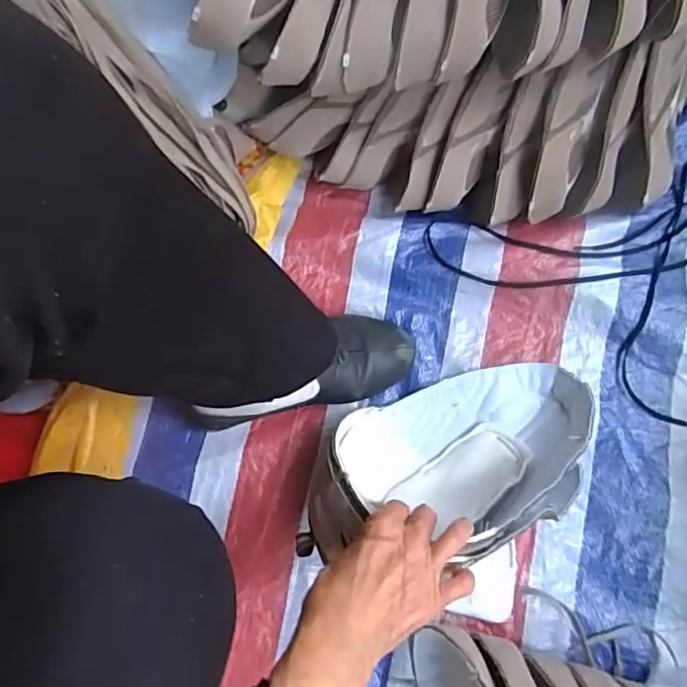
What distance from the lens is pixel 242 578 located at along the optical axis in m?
0.571

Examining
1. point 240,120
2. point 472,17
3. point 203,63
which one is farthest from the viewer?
point 240,120

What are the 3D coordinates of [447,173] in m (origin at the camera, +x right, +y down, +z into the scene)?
(0.109, -0.178, 0.583)

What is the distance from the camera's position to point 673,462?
1.861 ft

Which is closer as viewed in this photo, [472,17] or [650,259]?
[472,17]

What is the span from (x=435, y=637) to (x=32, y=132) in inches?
20.43

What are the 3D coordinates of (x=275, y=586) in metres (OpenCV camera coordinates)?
(-0.070, 0.250, 0.575)

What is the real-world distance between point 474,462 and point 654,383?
218mm

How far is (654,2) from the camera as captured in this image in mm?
481

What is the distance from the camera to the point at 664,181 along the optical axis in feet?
1.894

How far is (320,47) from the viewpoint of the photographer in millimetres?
449

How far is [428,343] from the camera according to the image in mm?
612

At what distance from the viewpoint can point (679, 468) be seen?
0.565 m

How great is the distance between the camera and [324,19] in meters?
0.438

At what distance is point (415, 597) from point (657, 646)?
311mm

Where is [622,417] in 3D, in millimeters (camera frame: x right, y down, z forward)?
(292, 77, 584)

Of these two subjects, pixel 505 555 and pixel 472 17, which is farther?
pixel 505 555

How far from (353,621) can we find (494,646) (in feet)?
0.658

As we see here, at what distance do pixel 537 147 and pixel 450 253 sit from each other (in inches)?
5.40

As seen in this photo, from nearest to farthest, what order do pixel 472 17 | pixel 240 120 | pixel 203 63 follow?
pixel 472 17 < pixel 203 63 < pixel 240 120

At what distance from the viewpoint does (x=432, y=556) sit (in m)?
0.398

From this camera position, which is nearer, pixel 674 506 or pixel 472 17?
pixel 472 17

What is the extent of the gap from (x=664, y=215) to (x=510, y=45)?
0.257 metres
